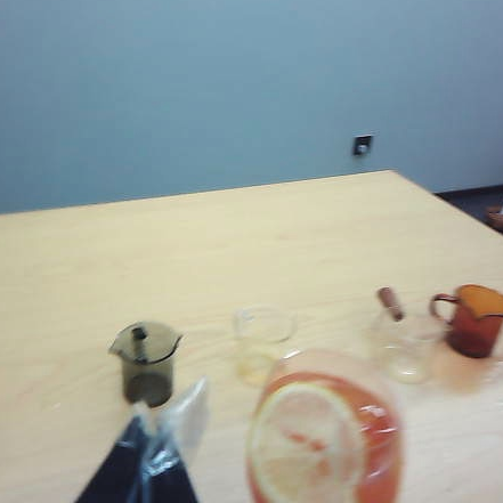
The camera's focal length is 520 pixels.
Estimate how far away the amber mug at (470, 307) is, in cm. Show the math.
True size ≈ 7.5 cm
Opposite edges: (450, 345), (482, 286)
Size in the image = √((482 − 450)² + (345 − 286)²) = 67 px
Distance = focal length × true size ÷ size in the image = 520 × 7.5 ÷ 67 = 58.2 cm
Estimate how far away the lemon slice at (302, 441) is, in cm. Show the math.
True size ≈ 5.2 cm
Opposite edges: (249, 441), (363, 441)
Size in the image = 363 − 249 = 114 px
Distance = focal length × true size ÷ size in the image = 520 × 5.2 ÷ 114 = 23.7 cm
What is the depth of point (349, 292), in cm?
66.8
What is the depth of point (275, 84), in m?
1.970
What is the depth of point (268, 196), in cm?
91.8
